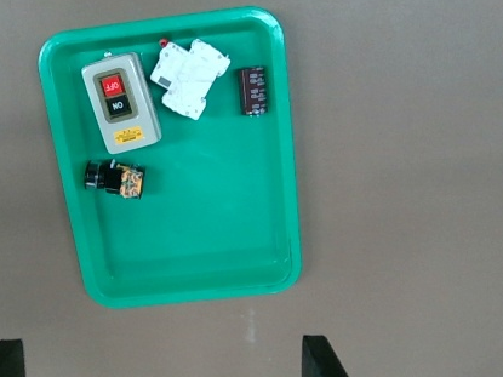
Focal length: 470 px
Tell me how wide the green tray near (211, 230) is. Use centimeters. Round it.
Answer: 26 centimeters
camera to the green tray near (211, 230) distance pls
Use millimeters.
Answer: 578 millimeters
